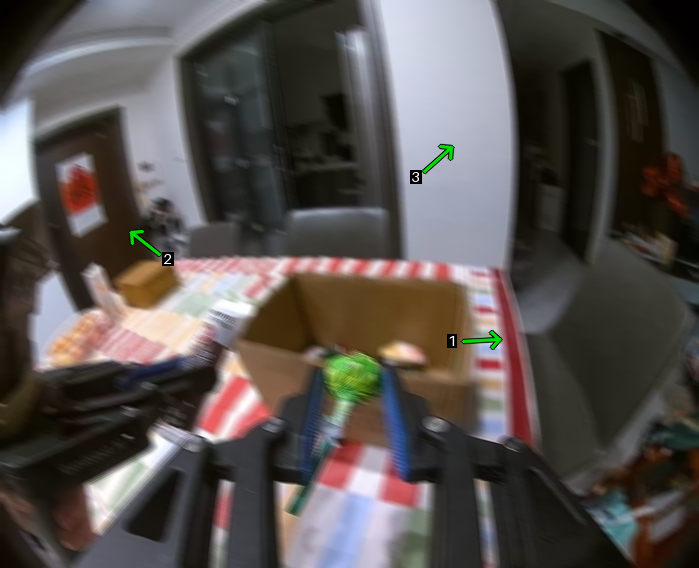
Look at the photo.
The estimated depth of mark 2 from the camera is 1705 mm.
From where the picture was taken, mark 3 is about 1088 mm away.
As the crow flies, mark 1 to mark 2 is 2632 mm.
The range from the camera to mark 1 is 410 mm.
